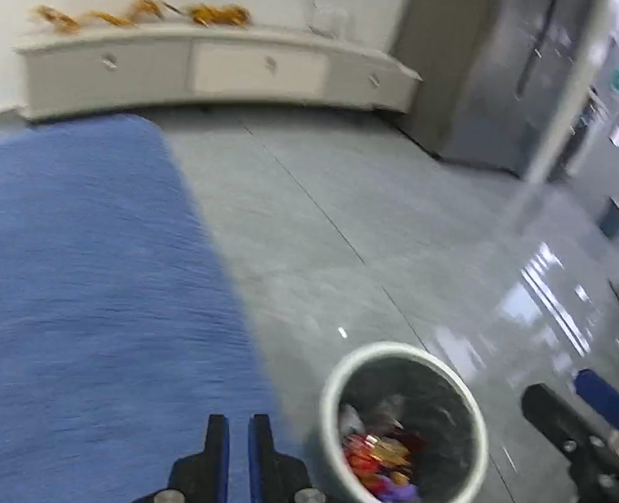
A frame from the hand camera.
The image puts point (x=160, y=484) at a depth of 13.3 centimeters.
Seen from the camera, of the bin @ (x=392, y=348) and point (x=79, y=114) the further one is point (x=79, y=114).
From the viewpoint, point (x=407, y=355) is farther than point (x=193, y=301) by approximately 28.8 centimeters.
Looking through the camera, point (x=163, y=350) is about 18.4 centimeters away.
Point (x=263, y=476) appears at a camera distance of 7.7 centimeters.
A string stretched from point (x=160, y=484) to the bin @ (x=392, y=348) would measure 40.6 centimeters.
The distance from the camera to point (x=462, y=210) is 155.9 centimeters.
